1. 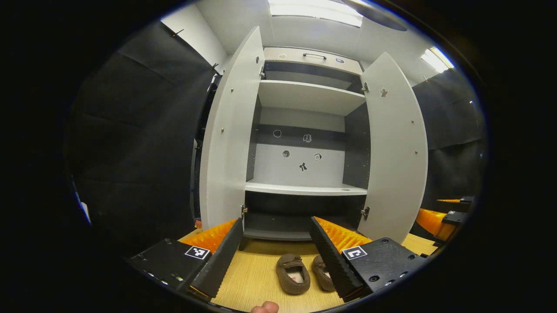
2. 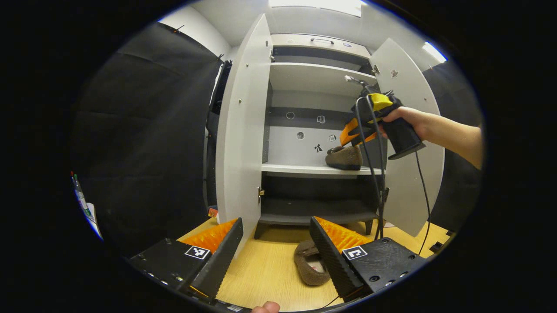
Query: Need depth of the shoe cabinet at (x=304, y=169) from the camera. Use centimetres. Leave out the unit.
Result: 42.0
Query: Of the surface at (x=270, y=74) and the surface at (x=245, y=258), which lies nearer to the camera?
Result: surface at (x=245, y=258)
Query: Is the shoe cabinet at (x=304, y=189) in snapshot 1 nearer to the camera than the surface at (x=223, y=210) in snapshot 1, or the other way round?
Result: surface at (x=223, y=210) in snapshot 1
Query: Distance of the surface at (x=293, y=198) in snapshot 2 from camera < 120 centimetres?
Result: yes
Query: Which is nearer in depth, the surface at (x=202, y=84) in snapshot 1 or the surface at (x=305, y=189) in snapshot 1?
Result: surface at (x=305, y=189) in snapshot 1
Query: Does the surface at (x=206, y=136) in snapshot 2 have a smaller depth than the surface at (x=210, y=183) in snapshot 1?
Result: no
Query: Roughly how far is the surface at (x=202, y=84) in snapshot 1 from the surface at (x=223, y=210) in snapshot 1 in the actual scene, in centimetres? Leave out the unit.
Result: 123.0
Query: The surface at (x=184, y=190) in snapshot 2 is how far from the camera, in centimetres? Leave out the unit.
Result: 81.9
